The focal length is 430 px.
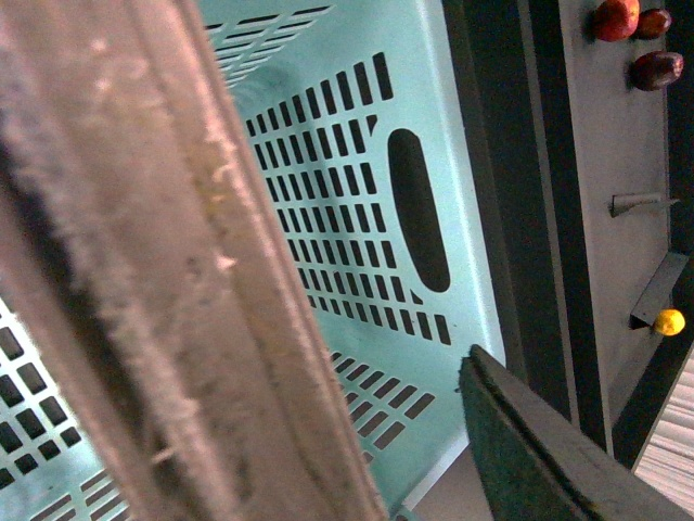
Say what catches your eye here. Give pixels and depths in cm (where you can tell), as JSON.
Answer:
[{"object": "handle", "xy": [420, 212]}, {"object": "basket wall", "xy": [358, 163], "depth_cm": 28.6}]

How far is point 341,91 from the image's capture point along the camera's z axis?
0.881 feet

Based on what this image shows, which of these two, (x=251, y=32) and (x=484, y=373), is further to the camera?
(x=251, y=32)

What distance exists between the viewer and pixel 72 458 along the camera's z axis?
292 mm

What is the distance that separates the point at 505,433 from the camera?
0.263 ft

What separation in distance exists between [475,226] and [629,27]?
76.5cm

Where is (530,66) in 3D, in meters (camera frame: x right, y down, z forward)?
(0.223, -0.241, 0.520)

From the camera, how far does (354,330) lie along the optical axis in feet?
1.215

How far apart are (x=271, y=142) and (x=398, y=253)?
0.134 meters

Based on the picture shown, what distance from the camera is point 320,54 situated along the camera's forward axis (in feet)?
0.856

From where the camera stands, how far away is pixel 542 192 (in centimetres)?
56.0

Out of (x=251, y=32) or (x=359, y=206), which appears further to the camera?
(x=359, y=206)

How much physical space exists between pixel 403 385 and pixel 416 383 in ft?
0.034

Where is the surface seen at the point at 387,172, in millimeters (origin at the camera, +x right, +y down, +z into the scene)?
(26, -59, 273)

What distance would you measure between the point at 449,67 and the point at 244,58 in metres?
0.121

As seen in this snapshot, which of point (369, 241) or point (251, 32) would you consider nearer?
point (251, 32)

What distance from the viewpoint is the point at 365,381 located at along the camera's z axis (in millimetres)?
348

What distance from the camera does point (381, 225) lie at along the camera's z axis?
0.297 metres
